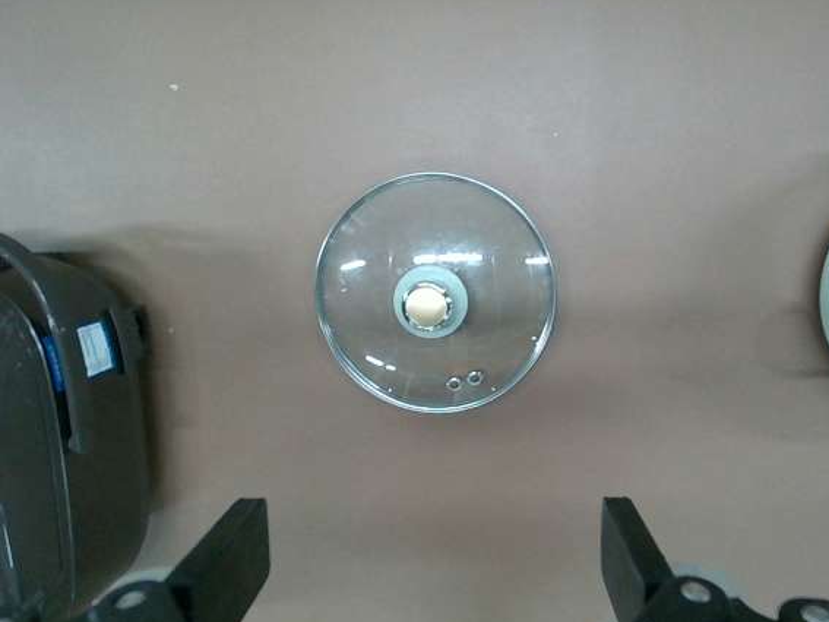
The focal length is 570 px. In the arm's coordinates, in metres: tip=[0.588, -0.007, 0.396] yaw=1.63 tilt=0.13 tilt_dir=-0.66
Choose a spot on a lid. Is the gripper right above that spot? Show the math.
Lid: pixel (436, 278)
Going straight down, the gripper lands at: (496, 285)
Gap right in the picture ≈ -0.053 m
Gap up in the picture ≈ 0.012 m
Picture right, in the arm's axes = (cos(yaw), sin(yaw)) = (cos(1.63), sin(1.63)) = (-0.059, 0.998)
Picture up, in the arm's axes = (-sin(yaw), cos(yaw)) = (-0.998, -0.059)
Move = gap right × picture right + gap up × picture up = -0.053 × (-0.059, 0.998) + 0.012 × (-0.998, -0.059) = (-0.009, -0.054) m
Target = tip + move = (0.588, -0.007) + (-0.009, -0.054) = (0.579, -0.061) m
Distance to move = √((-0.009)² + (-0.054)²) = 0.055 m
Lined up (within 0.02 m)? 0.055 ≥ 0.02, so no
